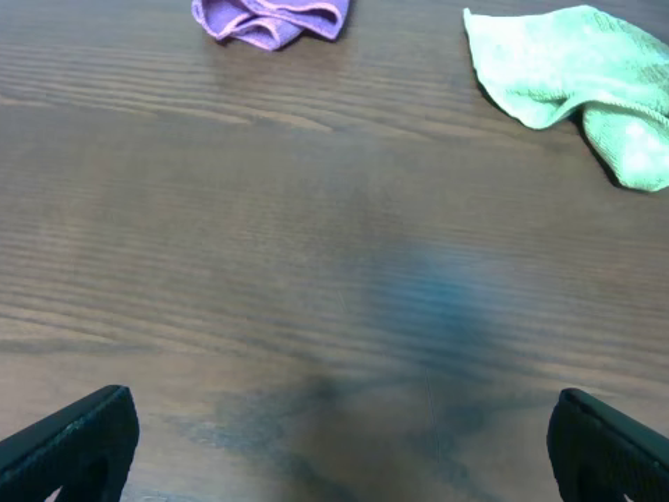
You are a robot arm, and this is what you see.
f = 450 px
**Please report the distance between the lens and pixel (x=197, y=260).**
28.0 centimeters

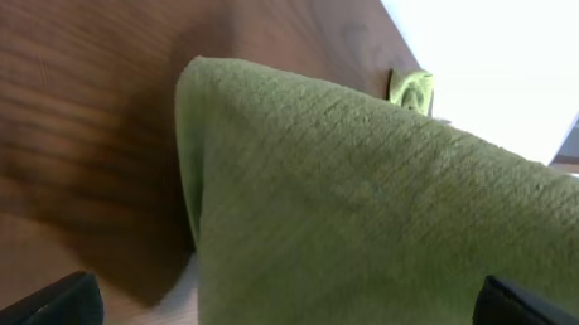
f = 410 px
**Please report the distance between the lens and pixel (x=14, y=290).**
19.3 centimeters

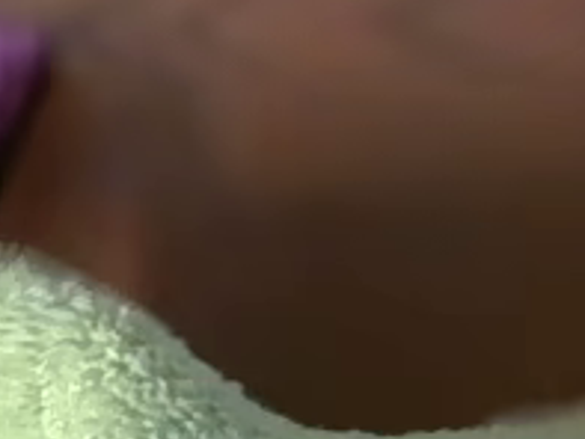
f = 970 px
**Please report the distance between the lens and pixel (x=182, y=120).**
47.0 centimeters

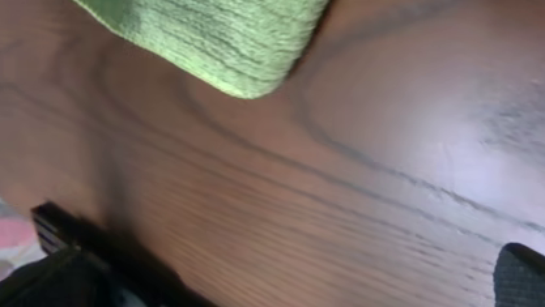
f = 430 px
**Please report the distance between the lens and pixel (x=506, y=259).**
9.1 centimeters

